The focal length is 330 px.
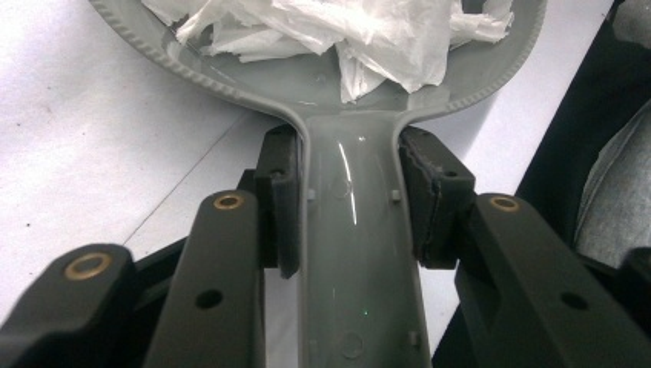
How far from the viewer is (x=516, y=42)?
4.91 inches

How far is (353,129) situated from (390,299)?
5.0 centimetres

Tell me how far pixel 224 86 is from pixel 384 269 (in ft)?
0.226

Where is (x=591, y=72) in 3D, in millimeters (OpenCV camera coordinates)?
(217, -91, 269)

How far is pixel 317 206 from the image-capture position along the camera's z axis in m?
0.090

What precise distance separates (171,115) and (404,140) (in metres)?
0.081

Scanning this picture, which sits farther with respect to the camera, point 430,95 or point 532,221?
point 430,95

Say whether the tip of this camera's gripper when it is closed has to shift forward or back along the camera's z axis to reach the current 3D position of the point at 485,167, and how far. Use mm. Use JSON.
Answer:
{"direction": "forward", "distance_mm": 32}

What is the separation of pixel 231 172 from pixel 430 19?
0.295 ft

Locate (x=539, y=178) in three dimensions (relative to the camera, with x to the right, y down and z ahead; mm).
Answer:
(146, -4, 226)

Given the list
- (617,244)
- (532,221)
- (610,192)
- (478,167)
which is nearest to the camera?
(532,221)

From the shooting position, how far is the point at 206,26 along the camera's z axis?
0.120 meters

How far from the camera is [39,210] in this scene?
0.103m

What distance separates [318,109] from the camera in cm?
11.6

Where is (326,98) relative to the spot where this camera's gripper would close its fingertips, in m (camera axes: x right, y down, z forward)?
(-0.004, -0.027, 0.017)

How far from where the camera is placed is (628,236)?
0.188 metres

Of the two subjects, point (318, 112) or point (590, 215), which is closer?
point (318, 112)

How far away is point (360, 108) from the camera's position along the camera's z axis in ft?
0.408

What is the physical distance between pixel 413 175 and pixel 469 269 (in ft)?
0.089

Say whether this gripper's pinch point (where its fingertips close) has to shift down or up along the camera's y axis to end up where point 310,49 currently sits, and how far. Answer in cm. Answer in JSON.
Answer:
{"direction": "up", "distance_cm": 4.3}

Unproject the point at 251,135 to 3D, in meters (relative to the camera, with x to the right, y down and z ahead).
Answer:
(-0.027, -0.018, 0.122)

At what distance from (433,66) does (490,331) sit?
95mm

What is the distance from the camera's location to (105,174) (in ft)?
0.357

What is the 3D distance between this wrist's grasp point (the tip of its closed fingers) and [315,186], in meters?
0.017

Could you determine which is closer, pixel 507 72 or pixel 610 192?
pixel 507 72

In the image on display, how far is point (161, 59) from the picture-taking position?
0.094m

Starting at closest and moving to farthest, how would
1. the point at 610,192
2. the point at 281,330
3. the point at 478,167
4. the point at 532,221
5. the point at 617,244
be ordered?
the point at 532,221, the point at 281,330, the point at 478,167, the point at 617,244, the point at 610,192
